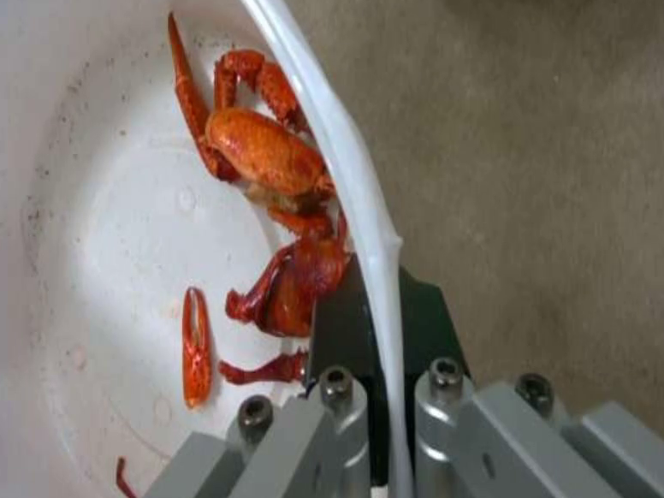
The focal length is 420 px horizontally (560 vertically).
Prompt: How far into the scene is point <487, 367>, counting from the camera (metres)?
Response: 0.716 meters.

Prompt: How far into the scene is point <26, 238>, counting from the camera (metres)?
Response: 0.206 meters.

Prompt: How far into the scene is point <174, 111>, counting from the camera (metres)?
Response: 0.197 meters.

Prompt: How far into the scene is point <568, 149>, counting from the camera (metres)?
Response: 0.638 meters.

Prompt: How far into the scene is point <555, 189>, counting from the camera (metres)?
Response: 0.649 meters.

